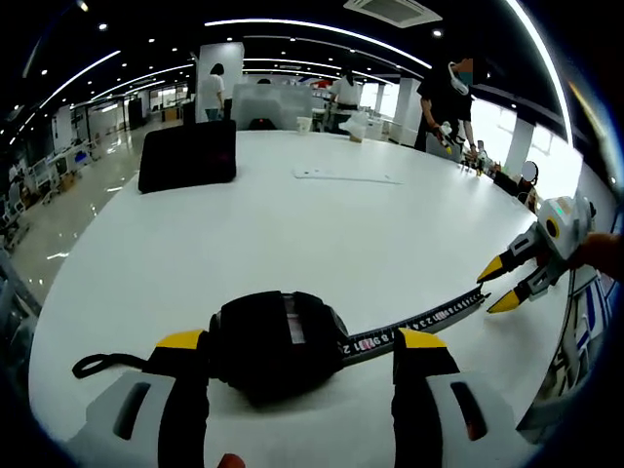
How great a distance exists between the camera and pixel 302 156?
59.8 cm

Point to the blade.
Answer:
(409, 327)

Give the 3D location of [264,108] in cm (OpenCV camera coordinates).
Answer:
(-23.2, -70.6, 95.6)

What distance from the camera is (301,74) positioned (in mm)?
4893

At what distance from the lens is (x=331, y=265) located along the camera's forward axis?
254 mm

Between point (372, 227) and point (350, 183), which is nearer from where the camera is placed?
point (372, 227)

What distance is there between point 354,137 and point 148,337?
3.306 ft

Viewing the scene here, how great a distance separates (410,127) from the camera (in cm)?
472.3

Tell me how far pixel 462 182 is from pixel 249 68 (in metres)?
6.620

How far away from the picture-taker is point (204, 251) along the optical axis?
0.823 ft

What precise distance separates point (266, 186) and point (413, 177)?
0.490 m

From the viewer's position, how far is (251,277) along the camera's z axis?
22.8 cm

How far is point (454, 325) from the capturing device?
0.616 feet

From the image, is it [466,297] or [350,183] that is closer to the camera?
[466,297]

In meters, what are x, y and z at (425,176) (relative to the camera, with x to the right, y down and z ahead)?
(0.440, -0.226, 0.653)

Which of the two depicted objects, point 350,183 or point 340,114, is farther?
point 340,114

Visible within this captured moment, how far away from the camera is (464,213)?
0.457 m

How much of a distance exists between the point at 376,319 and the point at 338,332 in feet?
0.361
